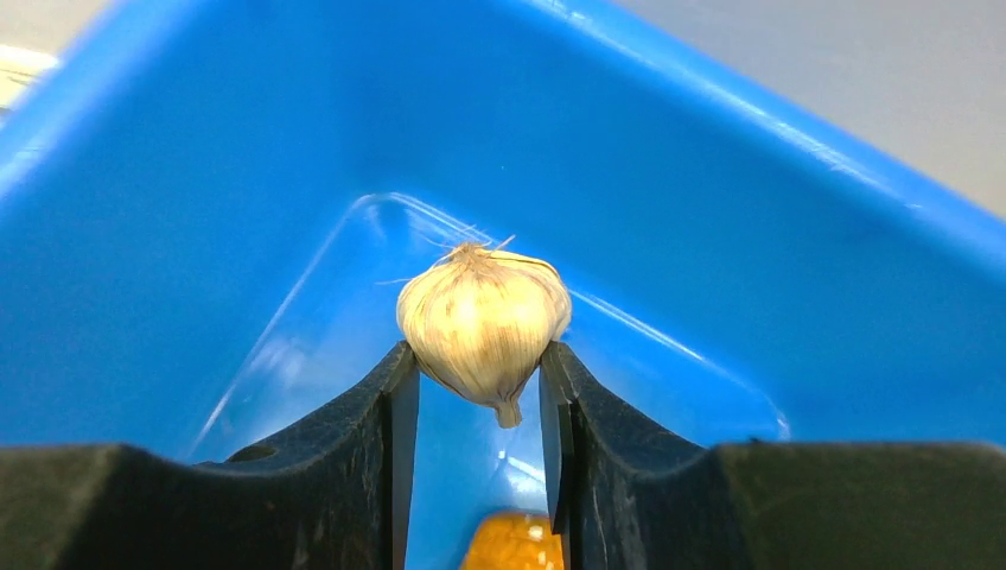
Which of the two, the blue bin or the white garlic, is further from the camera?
The blue bin

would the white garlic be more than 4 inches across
No

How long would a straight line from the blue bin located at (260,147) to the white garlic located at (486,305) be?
Approx. 4.3 inches

